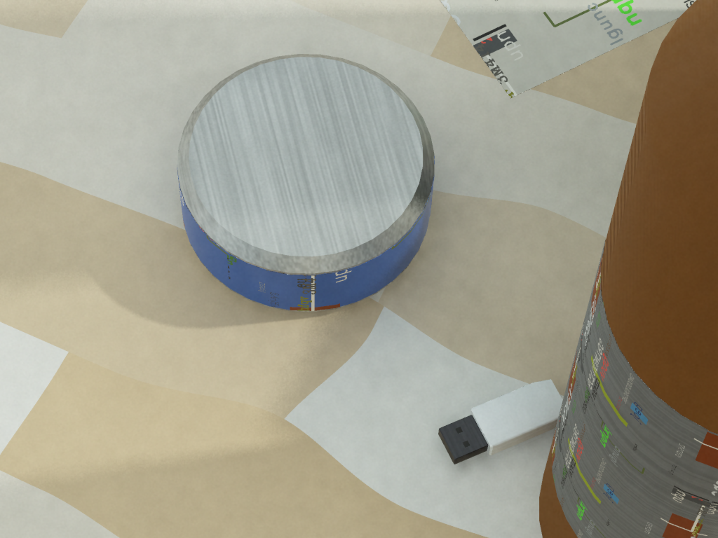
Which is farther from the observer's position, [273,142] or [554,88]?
[554,88]

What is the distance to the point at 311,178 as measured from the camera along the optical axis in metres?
0.654

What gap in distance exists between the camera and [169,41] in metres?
0.721

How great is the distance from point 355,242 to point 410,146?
0.134ft

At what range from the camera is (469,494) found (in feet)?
2.102

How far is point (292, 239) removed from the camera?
25.33 inches

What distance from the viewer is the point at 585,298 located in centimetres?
67.5

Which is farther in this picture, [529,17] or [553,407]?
[529,17]

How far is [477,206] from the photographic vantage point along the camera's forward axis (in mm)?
691

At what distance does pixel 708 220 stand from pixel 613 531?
0.553ft

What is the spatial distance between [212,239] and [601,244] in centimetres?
13.5

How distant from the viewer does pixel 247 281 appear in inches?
25.81

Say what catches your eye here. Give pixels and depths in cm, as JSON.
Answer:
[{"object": "can", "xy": [306, 182], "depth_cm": 65.4}]

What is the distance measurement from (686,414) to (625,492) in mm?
63

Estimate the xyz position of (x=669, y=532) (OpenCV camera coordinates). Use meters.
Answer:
(0.084, 0.071, 0.543)

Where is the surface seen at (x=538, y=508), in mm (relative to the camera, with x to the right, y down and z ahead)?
(57, 76, 639)

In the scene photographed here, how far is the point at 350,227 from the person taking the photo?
64.6 centimetres

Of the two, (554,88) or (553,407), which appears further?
(554,88)
